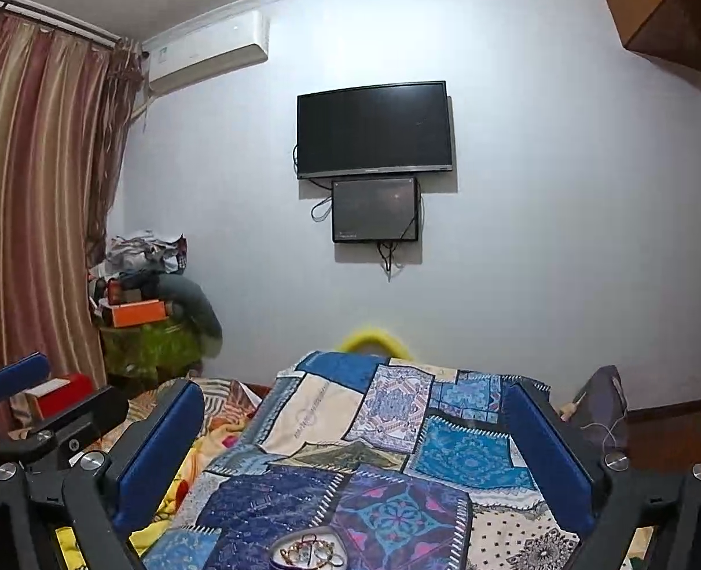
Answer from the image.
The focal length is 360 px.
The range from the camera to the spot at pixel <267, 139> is 1.77 meters.
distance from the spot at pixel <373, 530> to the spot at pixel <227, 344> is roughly 1.72 meters
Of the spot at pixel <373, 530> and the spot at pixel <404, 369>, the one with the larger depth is the spot at pixel <404, 369>.
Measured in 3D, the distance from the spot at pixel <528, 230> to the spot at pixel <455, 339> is 0.62 meters.
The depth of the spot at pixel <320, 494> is 0.48 meters.
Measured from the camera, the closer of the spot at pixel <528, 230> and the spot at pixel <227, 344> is the spot at pixel <528, 230>.
